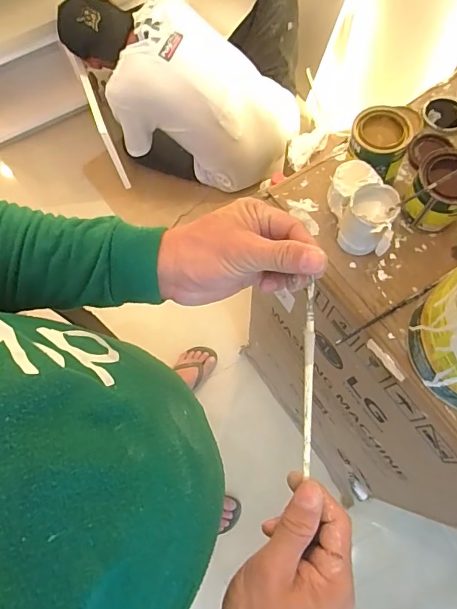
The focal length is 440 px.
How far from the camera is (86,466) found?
235mm

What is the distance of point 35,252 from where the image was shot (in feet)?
1.110

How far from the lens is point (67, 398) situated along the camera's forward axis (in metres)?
0.238

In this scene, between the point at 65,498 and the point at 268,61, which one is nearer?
the point at 65,498

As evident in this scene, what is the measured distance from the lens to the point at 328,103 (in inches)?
61.24

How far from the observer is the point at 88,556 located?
22.7cm

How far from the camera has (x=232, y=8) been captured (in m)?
1.709

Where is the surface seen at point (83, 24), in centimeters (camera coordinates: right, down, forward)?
(-39.7, -76.8, 121.0)

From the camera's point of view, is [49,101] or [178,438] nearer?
[178,438]

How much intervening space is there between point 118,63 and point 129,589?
127.5 cm

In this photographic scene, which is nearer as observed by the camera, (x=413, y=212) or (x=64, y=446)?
(x=64, y=446)

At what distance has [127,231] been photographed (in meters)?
0.349

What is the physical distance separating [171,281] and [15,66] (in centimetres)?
179.2

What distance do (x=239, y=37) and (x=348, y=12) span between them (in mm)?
343

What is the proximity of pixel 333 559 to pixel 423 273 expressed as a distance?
0.369m

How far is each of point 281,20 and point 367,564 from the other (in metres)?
1.659

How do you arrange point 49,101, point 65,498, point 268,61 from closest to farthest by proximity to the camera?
point 65,498, point 268,61, point 49,101

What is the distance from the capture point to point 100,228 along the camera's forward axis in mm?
351

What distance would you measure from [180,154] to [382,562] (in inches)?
56.71

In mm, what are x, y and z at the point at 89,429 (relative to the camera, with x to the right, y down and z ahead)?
(-78, 70, 247)

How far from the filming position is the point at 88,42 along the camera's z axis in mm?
1239

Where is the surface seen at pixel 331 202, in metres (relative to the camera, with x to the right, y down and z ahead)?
(0.129, -0.127, 0.553)

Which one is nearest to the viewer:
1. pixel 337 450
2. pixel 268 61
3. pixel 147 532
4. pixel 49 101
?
pixel 147 532
